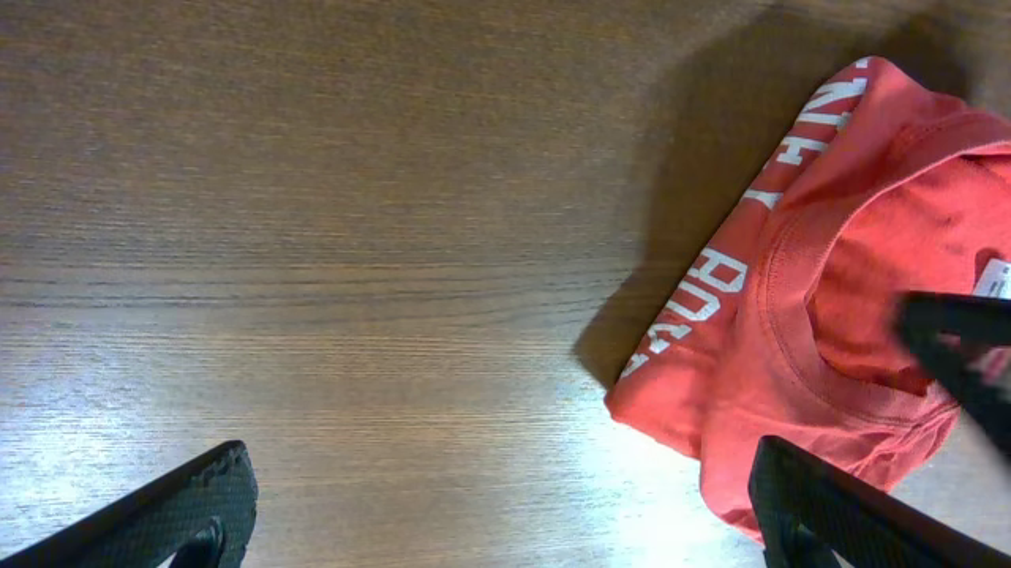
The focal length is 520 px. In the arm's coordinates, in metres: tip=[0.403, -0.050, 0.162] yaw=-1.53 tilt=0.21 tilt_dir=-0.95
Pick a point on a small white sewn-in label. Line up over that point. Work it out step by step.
Small white sewn-in label: pixel (988, 283)
Going straight down, the gripper lands at: (443, 239)
Gap right in the image ≈ 0.266 m
Gap up in the image ≈ -0.018 m
Image right, in the arm's axes = (cos(yaw), sin(yaw)) = (cos(-1.53), sin(-1.53)) = (0.041, -0.999)
Image up, in the arm's axes = (-sin(yaw), cos(yaw)) = (0.999, 0.041)
Move = gap right × image right + gap up × image up = 0.266 × (0.041, -0.999) + (-0.018) × (0.999, 0.041) = (-0.007, -0.266) m
Target = tip + move = (0.403, -0.050) + (-0.007, -0.266) = (0.396, -0.316) m
Distance to move = √((-0.007)² + (-0.266)²) = 0.266 m
Lined up to begin with (within 0.02 m)? 0.266 ≥ 0.02, so no
